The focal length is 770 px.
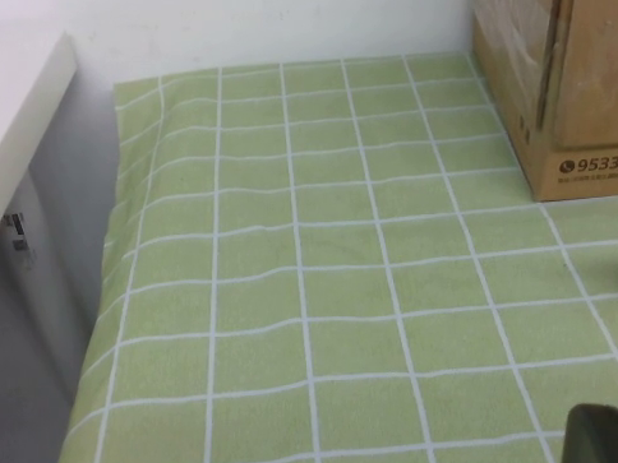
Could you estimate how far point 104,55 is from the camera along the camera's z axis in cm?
64.3

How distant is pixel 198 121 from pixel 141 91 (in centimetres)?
8.8

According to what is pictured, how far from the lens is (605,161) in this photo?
447mm

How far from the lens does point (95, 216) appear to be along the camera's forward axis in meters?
0.75

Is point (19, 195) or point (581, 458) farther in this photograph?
point (19, 195)

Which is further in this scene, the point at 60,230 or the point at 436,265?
the point at 60,230

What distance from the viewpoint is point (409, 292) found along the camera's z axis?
1.360 feet

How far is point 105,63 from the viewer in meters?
0.65

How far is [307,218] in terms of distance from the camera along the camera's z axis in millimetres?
470

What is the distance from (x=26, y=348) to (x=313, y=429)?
0.50m

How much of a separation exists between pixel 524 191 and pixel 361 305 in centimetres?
14.2

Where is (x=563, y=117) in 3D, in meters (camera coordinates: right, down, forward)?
(0.139, -0.062, 0.425)

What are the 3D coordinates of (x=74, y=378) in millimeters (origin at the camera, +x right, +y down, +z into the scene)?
(-239, 150, 788)

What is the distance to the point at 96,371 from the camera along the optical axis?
1.291 ft

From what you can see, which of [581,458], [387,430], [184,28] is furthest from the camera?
[184,28]

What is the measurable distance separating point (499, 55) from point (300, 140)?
5.78 inches

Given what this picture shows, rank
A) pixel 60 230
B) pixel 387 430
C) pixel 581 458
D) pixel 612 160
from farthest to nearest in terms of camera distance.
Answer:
pixel 60 230 > pixel 612 160 > pixel 387 430 > pixel 581 458

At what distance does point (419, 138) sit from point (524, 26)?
0.11 meters

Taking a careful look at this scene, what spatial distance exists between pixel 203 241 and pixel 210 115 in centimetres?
15.0

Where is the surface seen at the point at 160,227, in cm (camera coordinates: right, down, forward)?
(-9.1, -0.2, 47.3)

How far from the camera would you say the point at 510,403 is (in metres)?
0.35

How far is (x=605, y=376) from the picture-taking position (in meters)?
0.36

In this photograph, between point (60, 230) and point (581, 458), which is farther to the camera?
point (60, 230)
